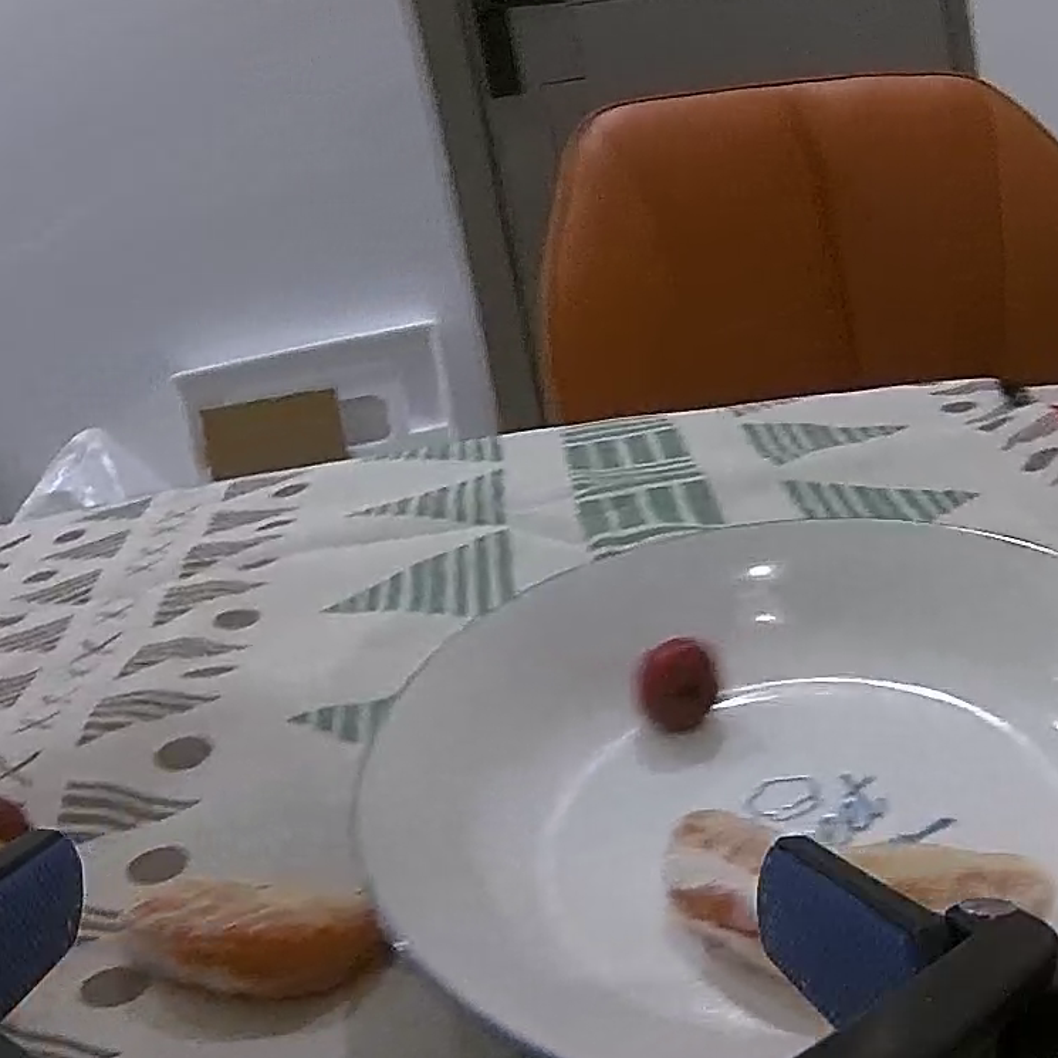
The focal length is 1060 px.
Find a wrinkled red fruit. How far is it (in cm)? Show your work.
Location: (679, 683)
Edges: (678, 638), (678, 732)
Span in pixels = 732 − 638 = 94 px
Actual span ≈ 2.6 cm
Depth = focal length × actual span ÷ span in pixels = 1060 × 2.6 ÷ 94 = 29.3 cm
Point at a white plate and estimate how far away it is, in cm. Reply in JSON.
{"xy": [947, 683], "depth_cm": 26.7}
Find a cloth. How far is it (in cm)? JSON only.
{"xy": [173, 678], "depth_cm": 37.5}
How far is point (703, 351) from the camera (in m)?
0.72
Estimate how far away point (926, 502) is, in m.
0.39
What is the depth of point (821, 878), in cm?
11.3
